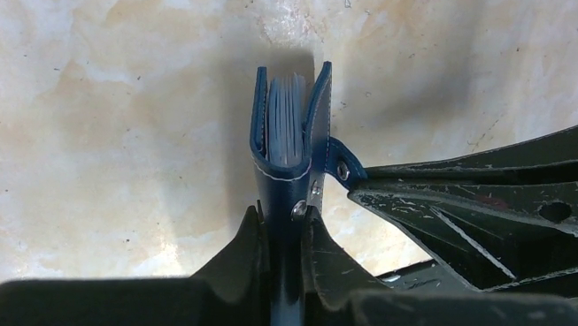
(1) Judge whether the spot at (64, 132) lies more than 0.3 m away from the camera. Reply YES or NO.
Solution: NO
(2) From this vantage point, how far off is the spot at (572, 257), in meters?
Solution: 0.143
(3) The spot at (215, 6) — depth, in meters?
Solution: 0.146
